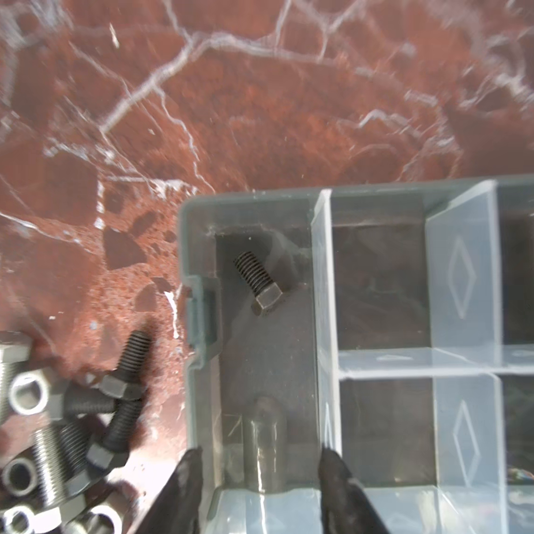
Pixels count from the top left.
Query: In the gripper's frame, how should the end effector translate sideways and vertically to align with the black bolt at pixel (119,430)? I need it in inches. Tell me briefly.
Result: It's 3.0 inches left and 2.5 inches down.
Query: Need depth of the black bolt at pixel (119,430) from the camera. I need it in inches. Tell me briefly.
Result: 7.1 inches.
